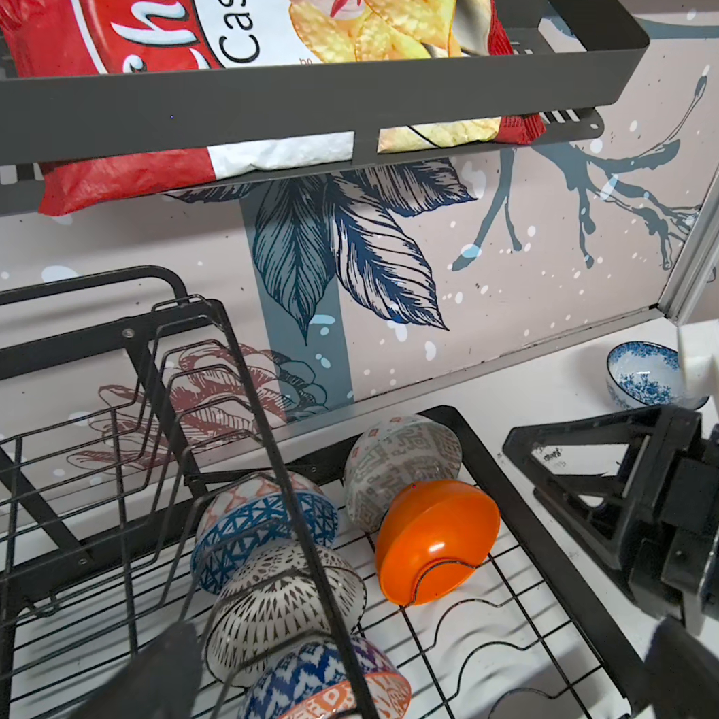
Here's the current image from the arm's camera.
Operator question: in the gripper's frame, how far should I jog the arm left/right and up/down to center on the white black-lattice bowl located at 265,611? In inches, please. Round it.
left 4 inches, then down 7 inches
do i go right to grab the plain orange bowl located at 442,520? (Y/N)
Y
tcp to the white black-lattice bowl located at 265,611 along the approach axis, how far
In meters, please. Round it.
roughly 0.15 meters
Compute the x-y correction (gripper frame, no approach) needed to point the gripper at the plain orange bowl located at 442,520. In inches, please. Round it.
right 1 inch, then down 7 inches
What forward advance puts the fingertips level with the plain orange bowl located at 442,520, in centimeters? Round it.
roughly 23 centimeters
